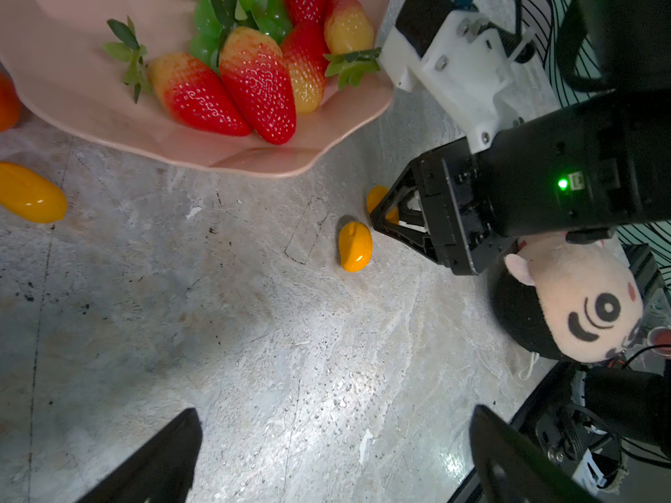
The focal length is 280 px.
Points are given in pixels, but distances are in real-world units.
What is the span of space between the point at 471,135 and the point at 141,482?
179 millimetres

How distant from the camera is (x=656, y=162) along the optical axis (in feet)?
0.334

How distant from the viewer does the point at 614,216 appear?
0.119 meters

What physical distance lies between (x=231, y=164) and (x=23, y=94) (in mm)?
82

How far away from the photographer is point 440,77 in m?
0.160

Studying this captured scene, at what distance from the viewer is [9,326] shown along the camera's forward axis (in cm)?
14.9

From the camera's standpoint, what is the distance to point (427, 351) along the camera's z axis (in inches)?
9.90

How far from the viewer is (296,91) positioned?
195 mm

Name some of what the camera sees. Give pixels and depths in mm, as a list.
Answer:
- pink fruit bowl [70, 87]: 145 mm

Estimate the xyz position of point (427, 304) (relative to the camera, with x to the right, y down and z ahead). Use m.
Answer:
(0.086, 0.047, 0.261)

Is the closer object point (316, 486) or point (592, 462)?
point (316, 486)

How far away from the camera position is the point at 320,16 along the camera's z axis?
0.209 meters

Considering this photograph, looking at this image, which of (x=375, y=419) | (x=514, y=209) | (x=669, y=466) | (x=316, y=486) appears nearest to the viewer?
(x=514, y=209)

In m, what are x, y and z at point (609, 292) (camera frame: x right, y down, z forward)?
(0.219, 0.031, 0.224)

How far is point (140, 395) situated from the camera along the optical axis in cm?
16.5

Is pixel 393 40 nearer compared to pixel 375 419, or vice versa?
pixel 393 40

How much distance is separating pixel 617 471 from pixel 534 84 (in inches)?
18.65
